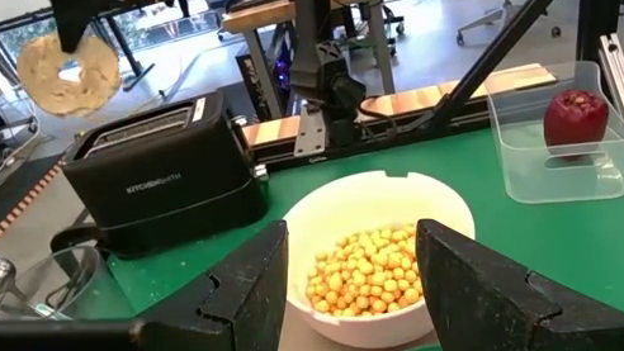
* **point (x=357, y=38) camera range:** 119.7 inches
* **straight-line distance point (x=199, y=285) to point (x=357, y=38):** 124.7 inches
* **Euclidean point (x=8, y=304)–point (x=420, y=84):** 103.0 inches
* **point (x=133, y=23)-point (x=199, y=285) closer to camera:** Point (x=199, y=285)
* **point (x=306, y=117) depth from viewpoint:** 29.7 inches
